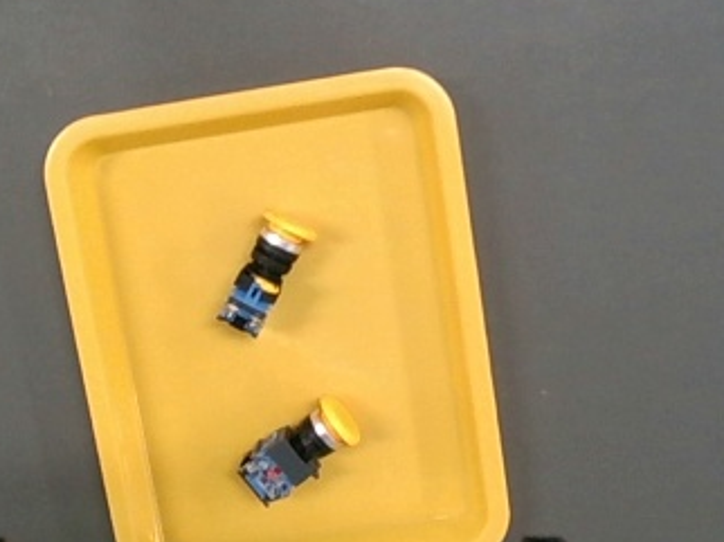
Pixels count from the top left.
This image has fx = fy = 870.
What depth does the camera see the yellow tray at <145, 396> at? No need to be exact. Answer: 23 in.
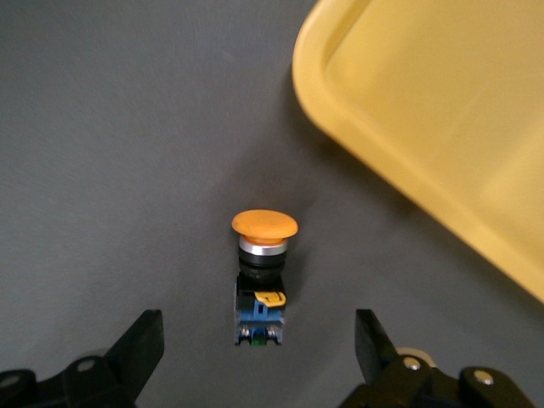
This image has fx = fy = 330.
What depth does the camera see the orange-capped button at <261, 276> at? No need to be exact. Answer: 8 in.
